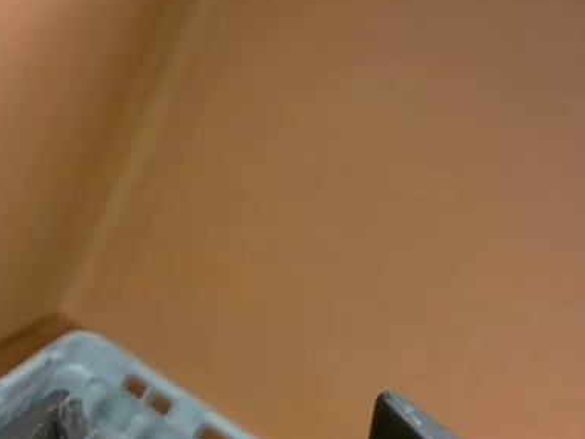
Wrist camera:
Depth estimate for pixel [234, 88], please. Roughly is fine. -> Pixel [234, 88] sits about 57cm away.
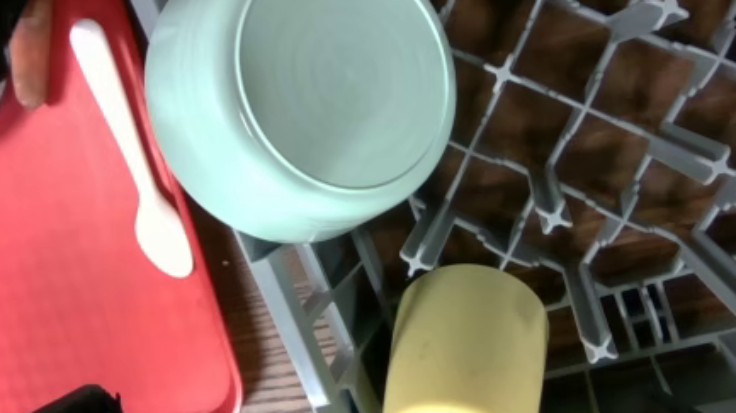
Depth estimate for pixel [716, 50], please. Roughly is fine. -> Pixel [716, 50] sits about 23cm away.
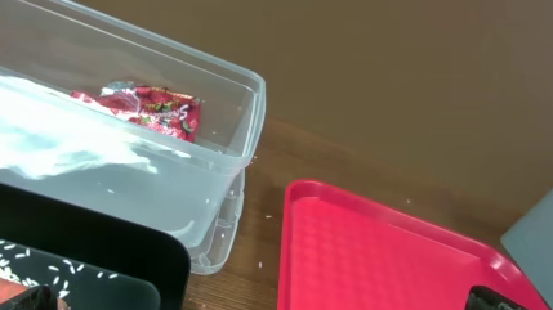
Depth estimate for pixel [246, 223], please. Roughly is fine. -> Pixel [246, 223] sits about 40cm away.
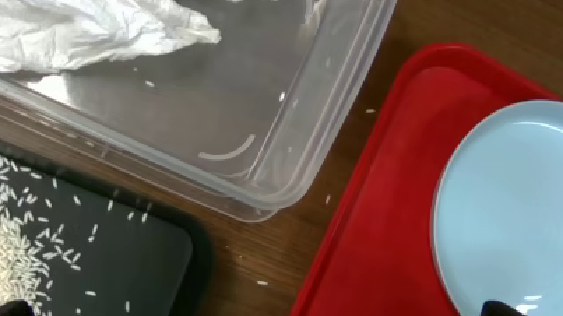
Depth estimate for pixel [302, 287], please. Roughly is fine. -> Pixel [302, 287] sits about 30cm away.
